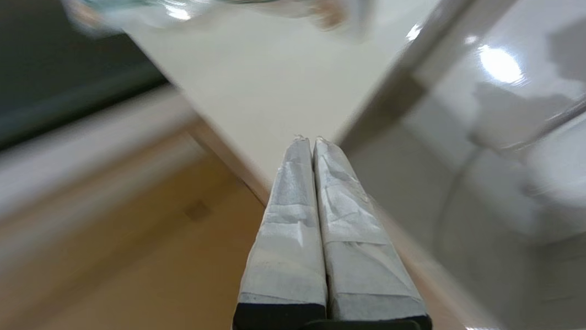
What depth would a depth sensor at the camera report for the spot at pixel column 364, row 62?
Around 26.2cm.
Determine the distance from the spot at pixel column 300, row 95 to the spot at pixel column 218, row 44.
Around 11.4cm.
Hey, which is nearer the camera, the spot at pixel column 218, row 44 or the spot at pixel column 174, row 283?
The spot at pixel column 218, row 44.
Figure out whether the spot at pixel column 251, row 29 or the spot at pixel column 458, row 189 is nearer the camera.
The spot at pixel column 251, row 29.
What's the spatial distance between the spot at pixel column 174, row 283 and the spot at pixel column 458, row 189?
Around 133.4cm.
